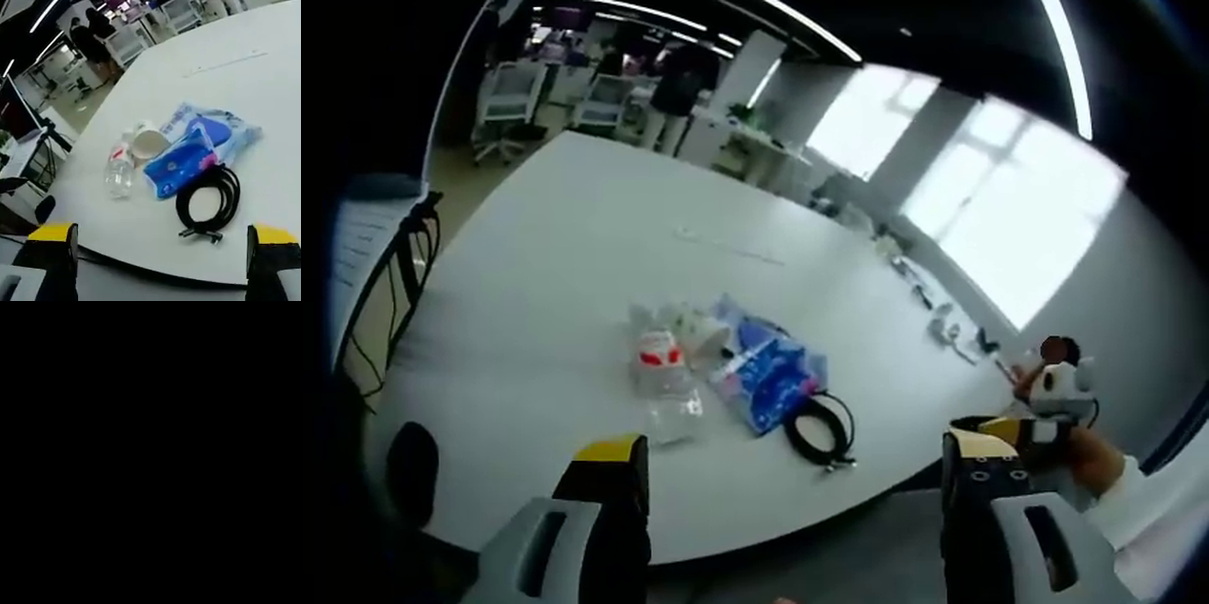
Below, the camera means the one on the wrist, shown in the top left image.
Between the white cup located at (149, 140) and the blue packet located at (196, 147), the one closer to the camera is the blue packet.
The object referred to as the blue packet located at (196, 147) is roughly 138 millimetres long.
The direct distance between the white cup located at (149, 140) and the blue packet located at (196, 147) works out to 120 millimetres.
